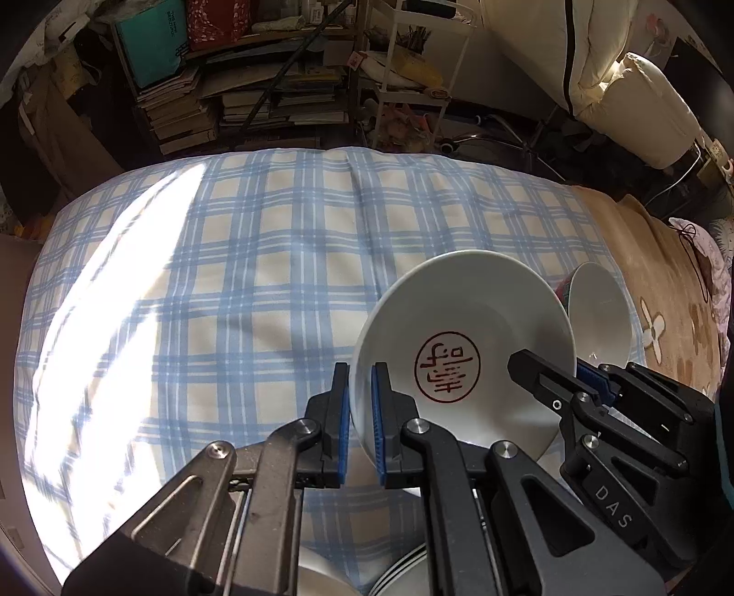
Where in the image do you see the stamped bowl, and how far from the camera (in cm)?
(464,349), 15.3 cm

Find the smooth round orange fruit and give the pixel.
no smooth round orange fruit in this image

